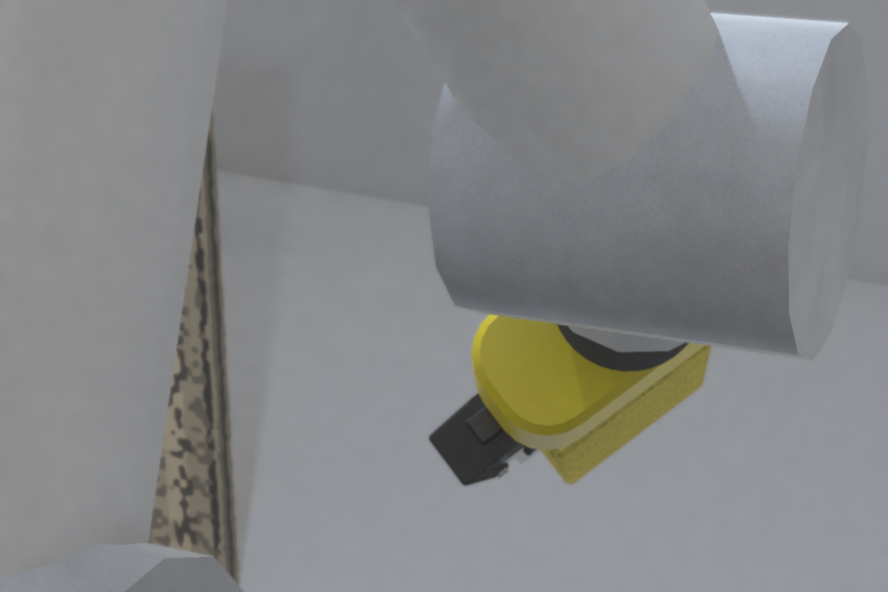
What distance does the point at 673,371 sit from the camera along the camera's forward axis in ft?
2.297

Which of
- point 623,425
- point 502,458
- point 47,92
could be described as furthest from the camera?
point 623,425

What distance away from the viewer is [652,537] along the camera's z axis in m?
2.784

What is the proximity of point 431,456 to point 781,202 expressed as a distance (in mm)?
2642

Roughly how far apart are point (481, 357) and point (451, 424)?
0.050 m

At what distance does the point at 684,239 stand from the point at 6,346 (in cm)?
17.1

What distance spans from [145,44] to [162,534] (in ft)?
7.669

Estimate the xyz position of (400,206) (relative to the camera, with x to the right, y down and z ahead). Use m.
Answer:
(-0.099, -0.202, 4.321)

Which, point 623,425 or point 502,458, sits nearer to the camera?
point 502,458

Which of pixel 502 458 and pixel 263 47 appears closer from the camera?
pixel 502 458

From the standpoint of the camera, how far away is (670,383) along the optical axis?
2.366 ft

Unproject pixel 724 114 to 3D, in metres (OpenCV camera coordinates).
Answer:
(0.065, -0.042, 0.440)

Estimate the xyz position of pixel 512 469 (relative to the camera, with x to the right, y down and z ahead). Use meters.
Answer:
(0.109, 0.273, 3.009)

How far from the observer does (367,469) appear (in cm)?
301.5

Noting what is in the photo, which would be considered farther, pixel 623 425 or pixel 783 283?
pixel 623 425

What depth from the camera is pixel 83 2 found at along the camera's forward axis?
1.118 ft

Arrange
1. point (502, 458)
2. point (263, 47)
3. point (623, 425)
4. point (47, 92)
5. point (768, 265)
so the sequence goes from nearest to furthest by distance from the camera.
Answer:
point (47, 92), point (768, 265), point (502, 458), point (623, 425), point (263, 47)

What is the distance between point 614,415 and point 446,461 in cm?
7.3

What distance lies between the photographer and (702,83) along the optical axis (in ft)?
1.459

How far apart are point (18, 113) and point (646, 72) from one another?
0.517ft

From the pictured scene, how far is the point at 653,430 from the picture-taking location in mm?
3143

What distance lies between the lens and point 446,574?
268.6cm

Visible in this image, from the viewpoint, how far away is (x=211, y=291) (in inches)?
97.67
